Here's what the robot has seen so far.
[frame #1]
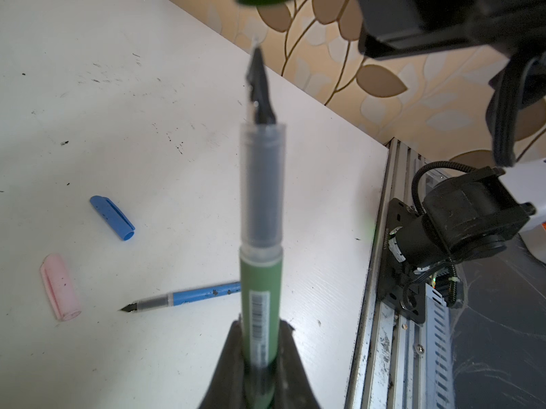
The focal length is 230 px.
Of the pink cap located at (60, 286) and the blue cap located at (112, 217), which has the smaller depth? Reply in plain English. Of the pink cap located at (60, 286) and the blue cap located at (112, 217), the camera is closer to the pink cap.
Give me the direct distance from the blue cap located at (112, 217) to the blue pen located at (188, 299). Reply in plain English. distance from the blue cap located at (112, 217) to the blue pen located at (188, 299) is roughly 11.6 cm
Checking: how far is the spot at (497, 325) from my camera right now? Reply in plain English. The spot at (497, 325) lies at roughly 37.7 cm from the camera.
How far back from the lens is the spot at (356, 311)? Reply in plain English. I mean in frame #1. The distance from the camera to the spot at (356, 311) is 30.0 cm.
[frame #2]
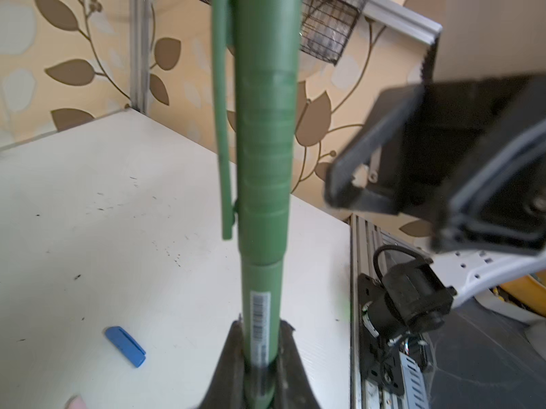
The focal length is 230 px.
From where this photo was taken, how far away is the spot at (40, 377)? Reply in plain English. Measured from the camera, the spot at (40, 377) is 22.7 cm away.
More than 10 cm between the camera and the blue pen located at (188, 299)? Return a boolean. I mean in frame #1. true
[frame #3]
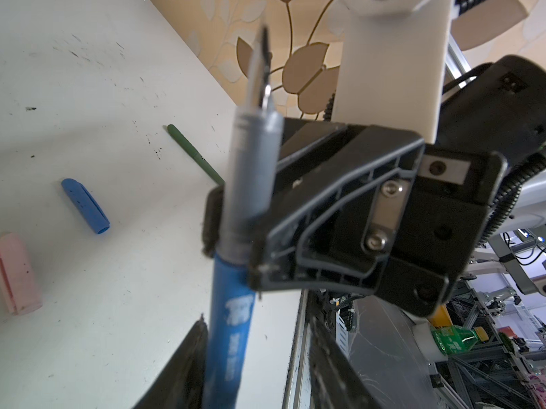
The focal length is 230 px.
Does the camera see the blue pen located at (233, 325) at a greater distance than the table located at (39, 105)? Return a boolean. false
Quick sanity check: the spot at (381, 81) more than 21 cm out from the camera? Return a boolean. false
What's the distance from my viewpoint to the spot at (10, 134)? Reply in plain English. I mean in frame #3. The camera's distance to the spot at (10, 134) comes out to 20.1 cm.
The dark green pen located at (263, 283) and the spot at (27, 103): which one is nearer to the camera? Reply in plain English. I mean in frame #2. Depth-wise, of the dark green pen located at (263, 283) and the spot at (27, 103), the nearer is the dark green pen located at (263, 283).
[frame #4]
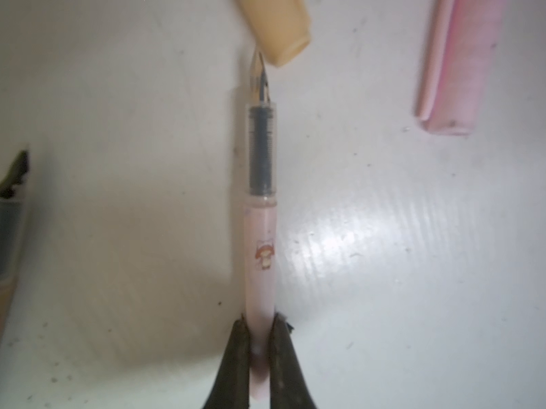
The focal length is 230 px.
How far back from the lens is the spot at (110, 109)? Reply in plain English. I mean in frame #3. The spot at (110, 109) has a depth from the camera of 29.7 cm.
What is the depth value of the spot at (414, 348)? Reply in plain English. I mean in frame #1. Along the camera's viewing axis, the spot at (414, 348) is 30.0 cm out.
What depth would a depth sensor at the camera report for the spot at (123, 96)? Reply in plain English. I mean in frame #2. Measured from the camera, the spot at (123, 96) is 63.0 cm away.
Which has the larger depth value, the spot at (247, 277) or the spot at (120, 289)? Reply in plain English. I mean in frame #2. Of the spot at (247, 277) and the spot at (120, 289), the camera is farther from the spot at (120, 289).
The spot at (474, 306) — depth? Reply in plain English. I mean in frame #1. The distance from the camera to the spot at (474, 306) is 38.0 cm.
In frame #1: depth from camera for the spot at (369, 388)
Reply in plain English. Measured from the camera, the spot at (369, 388) is 25.7 cm away.
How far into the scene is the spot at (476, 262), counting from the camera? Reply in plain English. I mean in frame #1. The spot at (476, 262) lies at roughly 44.0 cm from the camera.
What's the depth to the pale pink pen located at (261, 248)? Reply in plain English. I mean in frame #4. Looking through the camera, the pale pink pen located at (261, 248) is about 8.2 cm away.
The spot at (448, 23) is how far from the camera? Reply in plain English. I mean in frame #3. The camera is separated from the spot at (448, 23) by 8.9 cm.
